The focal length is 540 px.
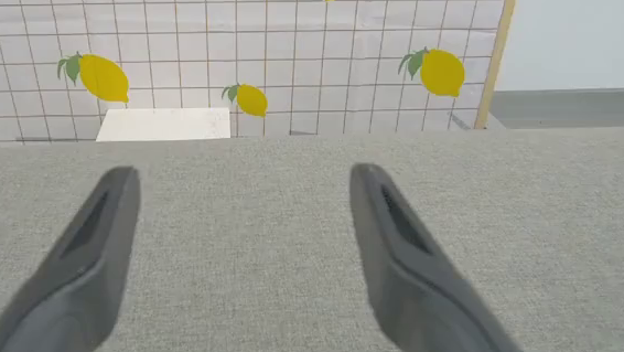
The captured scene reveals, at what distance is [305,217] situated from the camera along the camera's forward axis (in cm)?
33.9

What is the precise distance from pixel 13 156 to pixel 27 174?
0.04m

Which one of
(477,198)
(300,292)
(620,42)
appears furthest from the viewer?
(620,42)

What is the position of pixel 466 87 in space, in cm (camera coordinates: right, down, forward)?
(25.0, -14.8, 94.7)

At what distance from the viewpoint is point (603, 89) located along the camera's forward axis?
1.19m

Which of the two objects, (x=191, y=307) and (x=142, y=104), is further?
(x=142, y=104)

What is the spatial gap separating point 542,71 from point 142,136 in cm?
79.6

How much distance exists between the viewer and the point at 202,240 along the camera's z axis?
315mm

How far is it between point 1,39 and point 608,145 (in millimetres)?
793

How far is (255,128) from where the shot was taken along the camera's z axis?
924 millimetres

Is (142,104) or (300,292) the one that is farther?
(142,104)

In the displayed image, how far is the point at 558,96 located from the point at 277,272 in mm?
1040

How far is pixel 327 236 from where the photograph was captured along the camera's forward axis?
32.6 centimetres

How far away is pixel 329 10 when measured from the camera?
0.84 metres

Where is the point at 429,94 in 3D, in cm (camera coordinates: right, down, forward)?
(19.0, -13.8, 94.4)

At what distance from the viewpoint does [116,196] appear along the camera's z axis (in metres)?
0.10

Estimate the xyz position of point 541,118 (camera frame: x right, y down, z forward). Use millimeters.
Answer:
(451, -117, 1168)

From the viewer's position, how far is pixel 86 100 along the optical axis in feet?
2.79

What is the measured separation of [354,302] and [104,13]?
2.203 feet

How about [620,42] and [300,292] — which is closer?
[300,292]

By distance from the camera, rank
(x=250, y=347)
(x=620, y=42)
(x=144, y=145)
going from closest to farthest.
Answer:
(x=250, y=347) → (x=144, y=145) → (x=620, y=42)

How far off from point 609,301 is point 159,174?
0.27m

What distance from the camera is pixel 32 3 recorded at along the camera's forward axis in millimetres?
750
